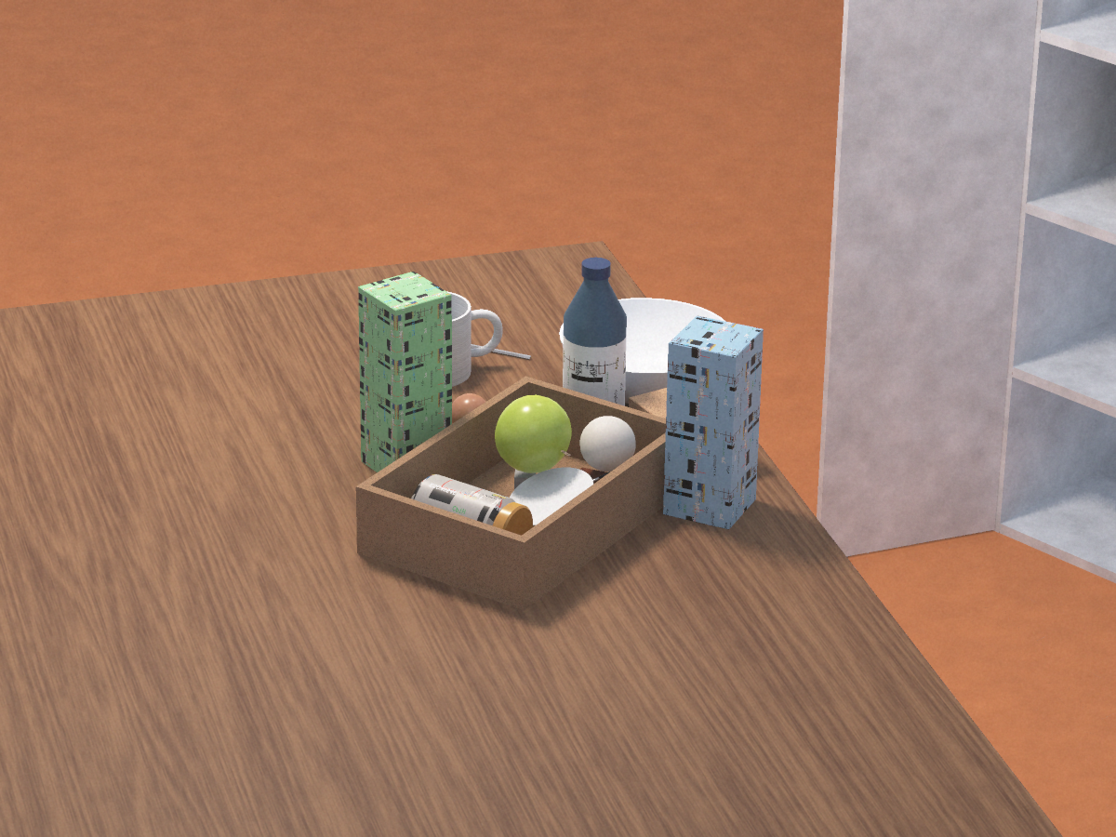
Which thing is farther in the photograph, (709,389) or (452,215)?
(452,215)

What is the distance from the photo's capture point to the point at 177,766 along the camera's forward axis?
117.66 inches

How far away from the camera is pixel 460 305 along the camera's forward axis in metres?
3.70

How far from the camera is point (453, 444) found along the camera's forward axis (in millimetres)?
3421

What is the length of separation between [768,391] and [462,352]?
5.041ft

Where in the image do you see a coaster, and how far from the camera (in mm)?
[551, 490], 3382 mm

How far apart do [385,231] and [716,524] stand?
92.70 inches

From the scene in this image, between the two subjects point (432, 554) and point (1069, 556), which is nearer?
point (432, 554)

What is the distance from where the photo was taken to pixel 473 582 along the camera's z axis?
3.27 metres

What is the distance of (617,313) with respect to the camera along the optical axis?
349.0 cm

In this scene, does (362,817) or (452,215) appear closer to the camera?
(362,817)

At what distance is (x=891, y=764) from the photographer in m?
3.00

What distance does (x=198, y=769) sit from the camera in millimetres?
2985

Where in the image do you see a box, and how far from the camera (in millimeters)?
(403, 365), 3405 millimeters

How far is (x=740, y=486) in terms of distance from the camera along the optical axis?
339.6 cm

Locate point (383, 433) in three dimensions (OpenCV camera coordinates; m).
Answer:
(-0.180, 0.016, 3.457)

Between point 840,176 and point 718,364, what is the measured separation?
1137mm

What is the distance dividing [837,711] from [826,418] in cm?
150.6

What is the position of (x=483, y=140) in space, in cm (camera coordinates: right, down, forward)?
(-13.4, -49.9, 602.9)
